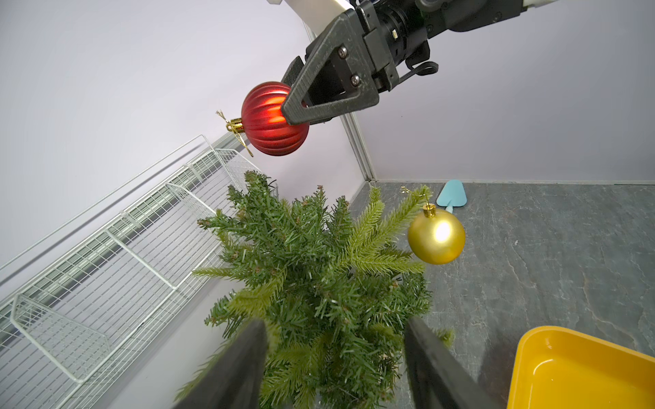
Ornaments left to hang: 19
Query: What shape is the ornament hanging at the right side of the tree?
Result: It is round, like a ball.
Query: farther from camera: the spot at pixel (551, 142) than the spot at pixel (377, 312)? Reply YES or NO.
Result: YES
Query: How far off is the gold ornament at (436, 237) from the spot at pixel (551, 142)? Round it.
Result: It's about 50 cm.
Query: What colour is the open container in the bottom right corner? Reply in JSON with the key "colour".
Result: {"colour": "yellow"}
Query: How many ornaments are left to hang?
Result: There are 19 ornaments left to hang.
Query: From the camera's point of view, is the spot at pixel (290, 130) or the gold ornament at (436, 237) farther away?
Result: The farther one is the gold ornament at (436, 237).
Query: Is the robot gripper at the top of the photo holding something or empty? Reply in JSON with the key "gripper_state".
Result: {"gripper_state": "holding something"}
